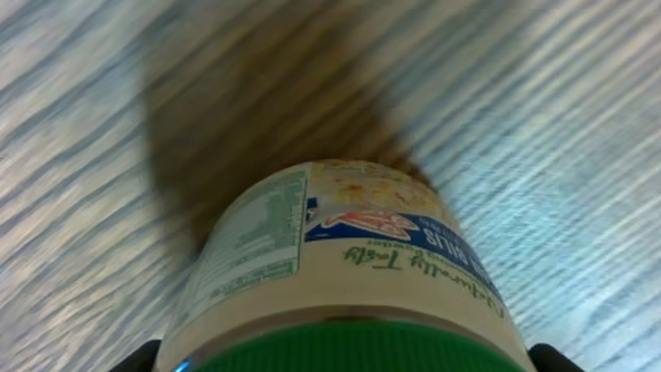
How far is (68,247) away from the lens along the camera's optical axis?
0.422ft

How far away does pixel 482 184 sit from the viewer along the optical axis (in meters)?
0.127

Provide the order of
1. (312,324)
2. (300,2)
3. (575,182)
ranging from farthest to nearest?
(575,182)
(300,2)
(312,324)

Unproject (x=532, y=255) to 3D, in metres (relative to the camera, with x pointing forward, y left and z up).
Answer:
(0.136, -0.056, -0.019)

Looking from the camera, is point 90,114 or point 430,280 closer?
point 430,280

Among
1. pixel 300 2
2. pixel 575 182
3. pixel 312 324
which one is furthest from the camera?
pixel 575 182

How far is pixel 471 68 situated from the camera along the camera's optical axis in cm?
11.5

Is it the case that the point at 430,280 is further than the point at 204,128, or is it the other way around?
the point at 204,128

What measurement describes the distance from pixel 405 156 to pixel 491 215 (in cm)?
3.0

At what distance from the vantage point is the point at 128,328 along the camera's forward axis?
0.139 m

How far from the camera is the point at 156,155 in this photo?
12.0cm

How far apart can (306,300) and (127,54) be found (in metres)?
0.072

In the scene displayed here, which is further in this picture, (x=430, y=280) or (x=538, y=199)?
(x=538, y=199)

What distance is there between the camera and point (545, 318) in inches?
5.74

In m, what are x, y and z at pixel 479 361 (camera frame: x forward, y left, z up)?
(0.065, -0.020, -0.023)

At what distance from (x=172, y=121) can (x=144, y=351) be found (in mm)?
52

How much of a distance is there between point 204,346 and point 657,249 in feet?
0.424

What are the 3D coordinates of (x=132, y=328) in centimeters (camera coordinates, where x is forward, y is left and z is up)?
(13.9, 5.4, -3.9)

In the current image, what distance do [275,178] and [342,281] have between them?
5.0cm

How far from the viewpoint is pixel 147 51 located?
110 millimetres

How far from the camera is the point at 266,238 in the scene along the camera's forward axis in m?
0.090

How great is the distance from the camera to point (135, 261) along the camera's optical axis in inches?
5.16
